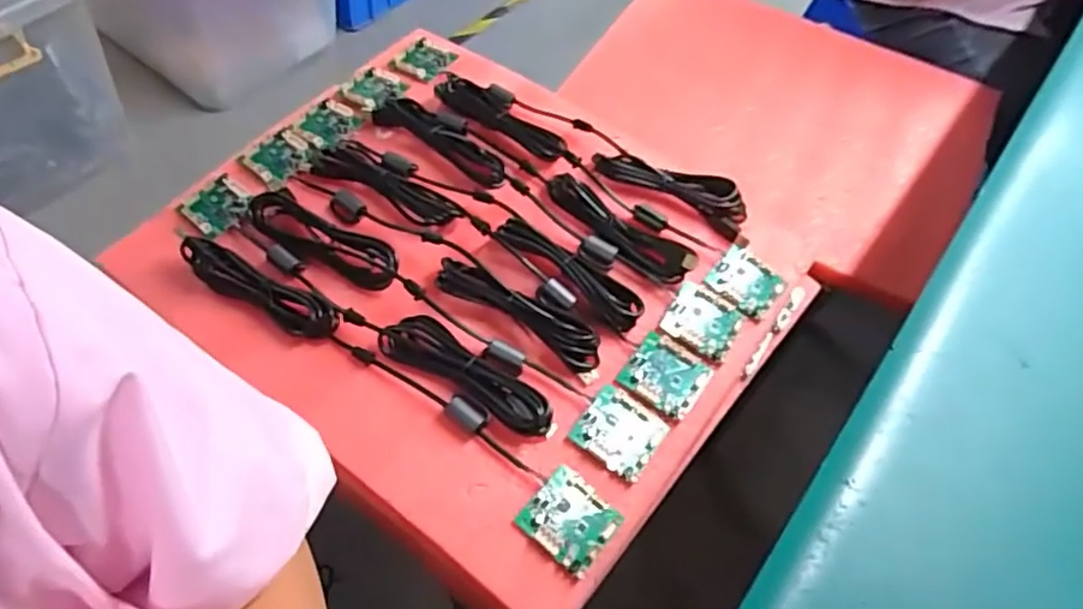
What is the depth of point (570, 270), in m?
0.569
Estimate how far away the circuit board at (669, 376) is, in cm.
55.4
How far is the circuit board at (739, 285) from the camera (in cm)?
60.5
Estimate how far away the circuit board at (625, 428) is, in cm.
52.8
